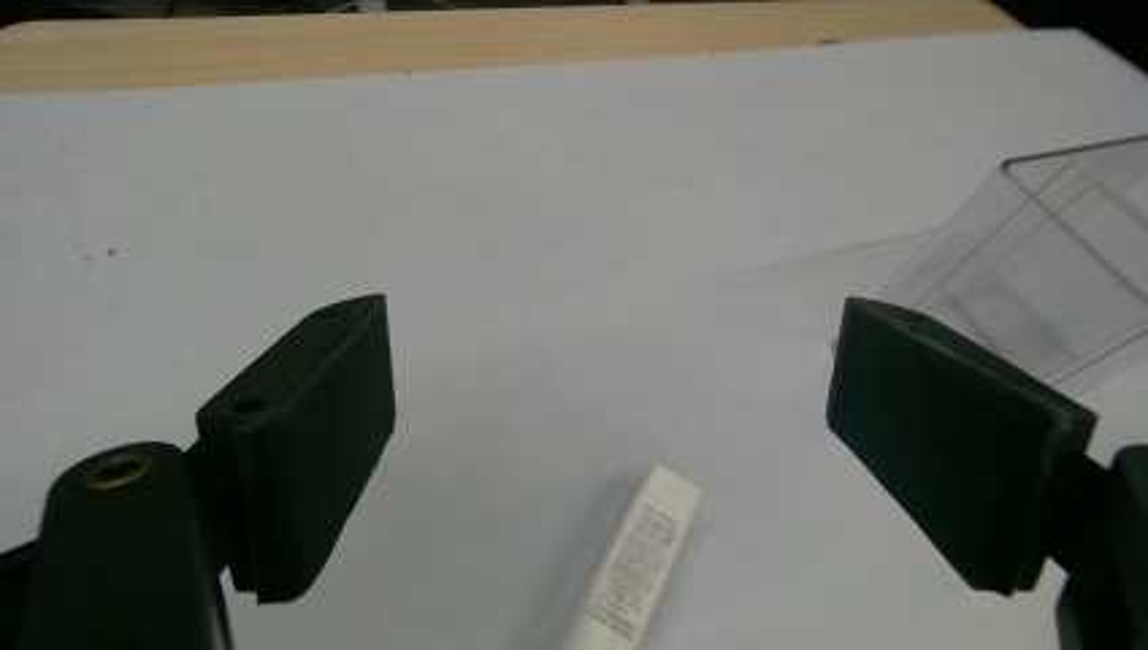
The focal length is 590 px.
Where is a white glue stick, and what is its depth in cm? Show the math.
Location: (615, 610)
Opposite edges: (607, 556), (662, 584)
Size in pixels = √((662 − 607)² + (584 − 556)²) = 62 px
Actual size ≈ 1.8 cm
Depth = focal length × actual size ÷ size in pixels = 590 × 1.8 ÷ 62 = 17.1 cm
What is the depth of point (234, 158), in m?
0.259
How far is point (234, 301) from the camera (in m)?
0.218
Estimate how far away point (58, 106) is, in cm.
25.7
